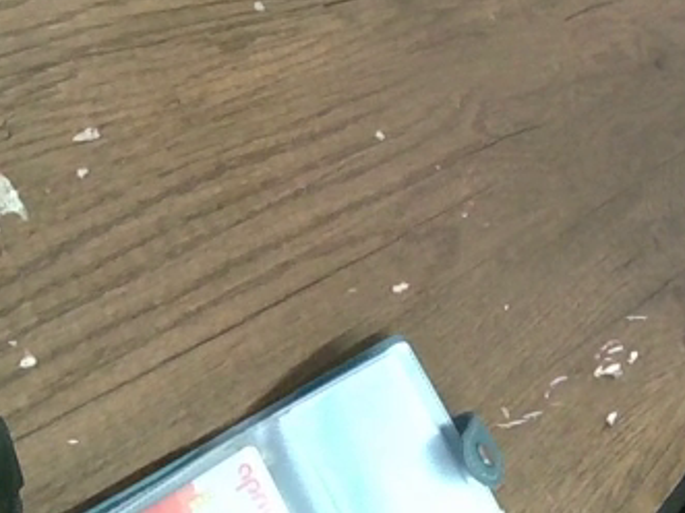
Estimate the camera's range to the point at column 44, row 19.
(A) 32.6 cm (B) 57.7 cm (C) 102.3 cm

(A)

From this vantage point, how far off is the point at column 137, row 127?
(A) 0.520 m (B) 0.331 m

(B)

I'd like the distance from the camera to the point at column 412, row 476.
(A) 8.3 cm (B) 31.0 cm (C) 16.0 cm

(B)

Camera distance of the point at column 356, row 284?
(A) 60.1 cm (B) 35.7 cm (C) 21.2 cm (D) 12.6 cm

(B)

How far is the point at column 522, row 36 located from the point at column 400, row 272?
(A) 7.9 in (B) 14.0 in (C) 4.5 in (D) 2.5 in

(A)

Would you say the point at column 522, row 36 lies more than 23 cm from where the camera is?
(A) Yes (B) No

(A)

